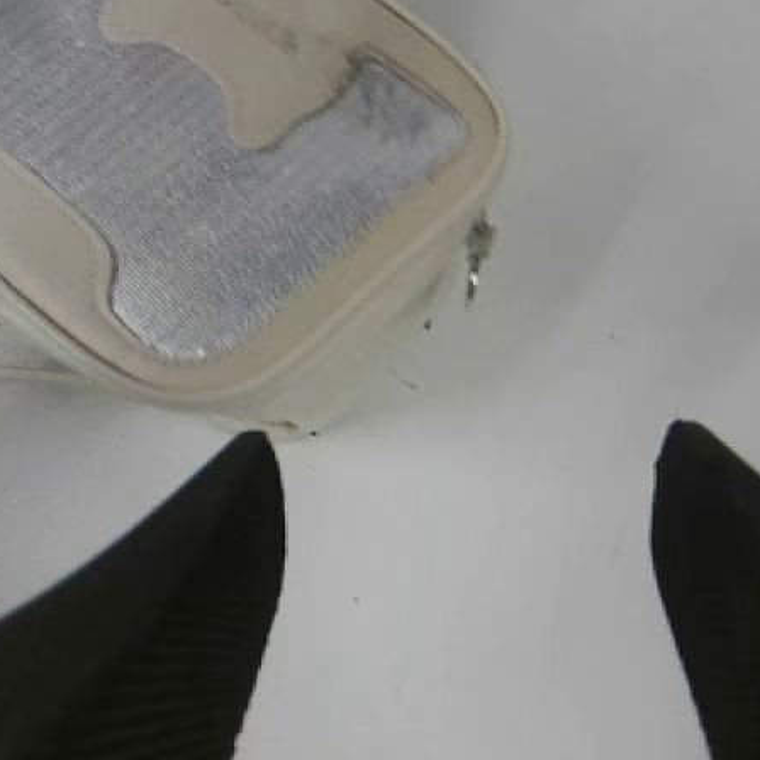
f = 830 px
> Along the gripper's pointing direction, how far is the fingertip plane from the bag located at (219, 170)?
13.1 centimeters.
> Operator question: is the bag located at (219, 170) to the gripper's left in this view? Return a boolean.
True
> Homework: in the wrist camera image, how far above or below the gripper axis is the bag located at (219, 170)?
1.6 centimeters up.
